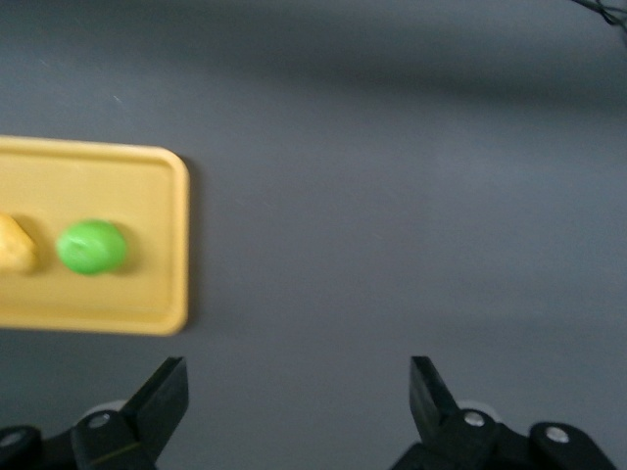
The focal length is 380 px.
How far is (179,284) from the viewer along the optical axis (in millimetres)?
543

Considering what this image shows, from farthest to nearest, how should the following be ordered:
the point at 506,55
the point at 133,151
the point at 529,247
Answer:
the point at 529,247
the point at 506,55
the point at 133,151

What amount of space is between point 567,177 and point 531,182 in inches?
2.26

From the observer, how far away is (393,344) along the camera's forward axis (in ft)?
1.965

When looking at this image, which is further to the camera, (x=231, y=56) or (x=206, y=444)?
(x=206, y=444)

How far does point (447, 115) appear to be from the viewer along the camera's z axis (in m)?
0.548

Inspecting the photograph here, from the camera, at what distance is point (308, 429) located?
0.615 metres

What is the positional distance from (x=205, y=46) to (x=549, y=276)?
2.030 ft

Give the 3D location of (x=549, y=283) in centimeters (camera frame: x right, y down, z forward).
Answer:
(37.0, 7.5, 59.7)

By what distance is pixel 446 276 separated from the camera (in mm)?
586

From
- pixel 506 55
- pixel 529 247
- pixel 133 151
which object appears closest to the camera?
pixel 133 151

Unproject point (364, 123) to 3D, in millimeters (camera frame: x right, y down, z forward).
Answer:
(70, -162, 544)

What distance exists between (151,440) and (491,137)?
1.890ft

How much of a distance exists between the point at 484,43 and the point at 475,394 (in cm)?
54.2

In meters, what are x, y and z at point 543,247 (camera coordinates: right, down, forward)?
(0.354, 0.017, 0.587)

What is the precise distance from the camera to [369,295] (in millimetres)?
584

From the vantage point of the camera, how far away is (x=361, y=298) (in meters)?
0.585

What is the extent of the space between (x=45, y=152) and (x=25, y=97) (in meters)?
0.082

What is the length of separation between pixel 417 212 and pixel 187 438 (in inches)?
20.10

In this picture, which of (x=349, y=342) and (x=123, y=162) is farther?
(x=349, y=342)

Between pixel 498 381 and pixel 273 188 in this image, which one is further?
pixel 498 381

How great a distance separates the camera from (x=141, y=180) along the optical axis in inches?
21.25

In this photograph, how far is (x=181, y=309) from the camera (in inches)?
21.63
